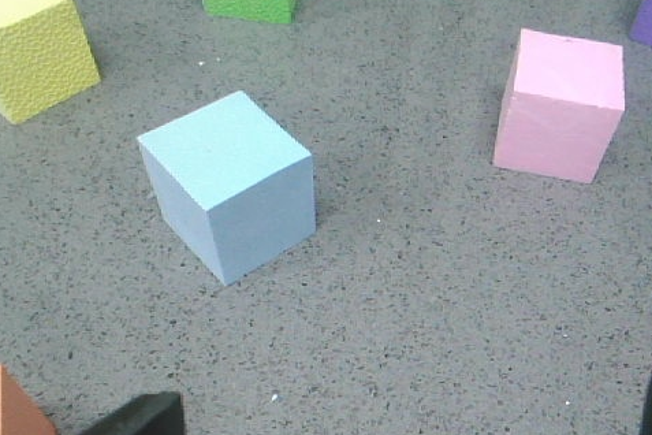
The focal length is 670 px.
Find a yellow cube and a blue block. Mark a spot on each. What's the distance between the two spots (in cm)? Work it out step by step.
Yellow cube: pixel (32, 54), depth ≈ 38.6 cm
Blue block: pixel (228, 174), depth ≈ 31.6 cm
Gap across the image ≈ 15.3 cm
Depth gap = 38.6 - 31.6 = 7.0 cm
Distance = √(gap across the image² + depth gap²) = √(15.3² + 7.0²) = 16.8 cm
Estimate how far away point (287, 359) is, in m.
0.329
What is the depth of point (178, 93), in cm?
43.3
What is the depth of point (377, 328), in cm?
34.4
